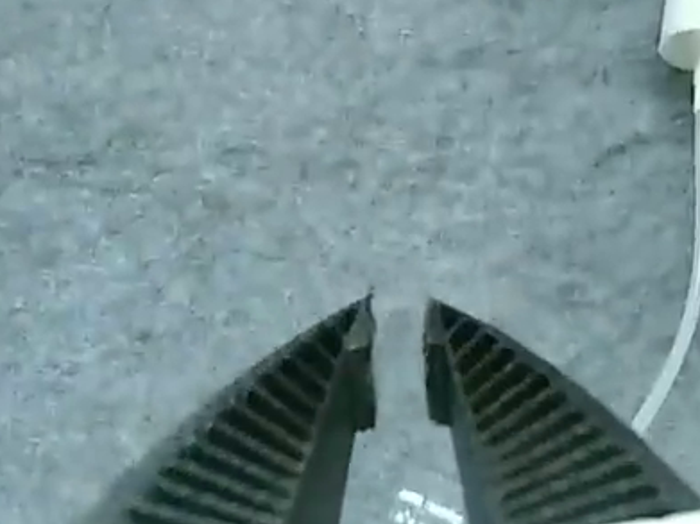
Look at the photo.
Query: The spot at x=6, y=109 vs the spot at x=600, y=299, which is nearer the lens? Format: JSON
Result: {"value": "spot at x=600, y=299"}
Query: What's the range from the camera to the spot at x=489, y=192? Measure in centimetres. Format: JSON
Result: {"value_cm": 20.3}
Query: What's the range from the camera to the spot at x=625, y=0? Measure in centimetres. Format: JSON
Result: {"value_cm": 20.7}
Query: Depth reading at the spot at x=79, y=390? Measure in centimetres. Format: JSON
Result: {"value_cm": 21.4}
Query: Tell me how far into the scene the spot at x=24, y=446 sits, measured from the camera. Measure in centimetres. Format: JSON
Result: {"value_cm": 21.4}
